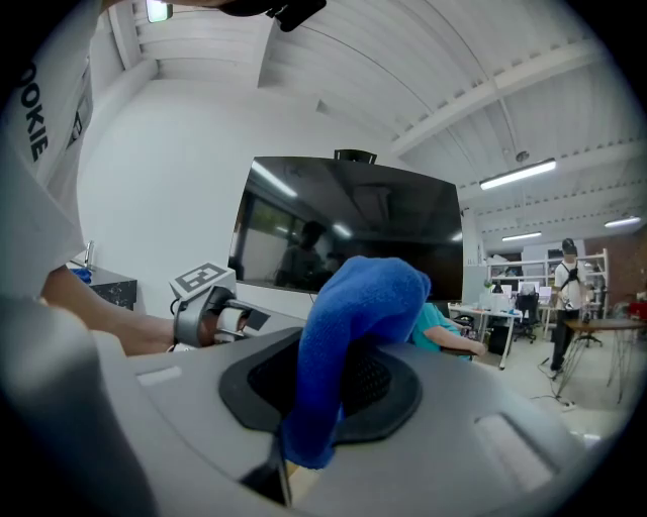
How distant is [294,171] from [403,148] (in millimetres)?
1740

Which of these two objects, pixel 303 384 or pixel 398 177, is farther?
pixel 398 177

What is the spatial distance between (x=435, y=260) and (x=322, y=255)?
56.9 centimetres

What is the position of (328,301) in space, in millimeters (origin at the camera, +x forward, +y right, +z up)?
(81, 2, -26)

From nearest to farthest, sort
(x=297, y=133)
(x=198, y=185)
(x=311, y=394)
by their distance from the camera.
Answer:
(x=311, y=394)
(x=198, y=185)
(x=297, y=133)

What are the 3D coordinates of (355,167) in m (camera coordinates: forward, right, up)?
(0.745, 0.168, 0.471)

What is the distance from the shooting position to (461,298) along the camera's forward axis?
641 millimetres

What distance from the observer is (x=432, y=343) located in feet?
2.516

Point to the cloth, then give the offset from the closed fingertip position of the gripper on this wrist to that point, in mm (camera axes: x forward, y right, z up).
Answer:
[355, 313], offset (-29, 24, 22)

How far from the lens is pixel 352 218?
70.2cm

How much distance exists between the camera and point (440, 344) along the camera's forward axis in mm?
714

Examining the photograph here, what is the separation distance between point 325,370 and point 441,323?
1.151m

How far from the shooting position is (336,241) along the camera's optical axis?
688mm

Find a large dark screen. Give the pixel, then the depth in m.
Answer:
[344, 223], 0.699 m

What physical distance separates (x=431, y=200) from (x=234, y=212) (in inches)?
52.35

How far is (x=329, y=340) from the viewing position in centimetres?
7.6

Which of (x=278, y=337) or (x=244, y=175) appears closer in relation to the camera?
(x=278, y=337)

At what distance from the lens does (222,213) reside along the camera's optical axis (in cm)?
102.0

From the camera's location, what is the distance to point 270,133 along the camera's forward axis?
120.3 centimetres
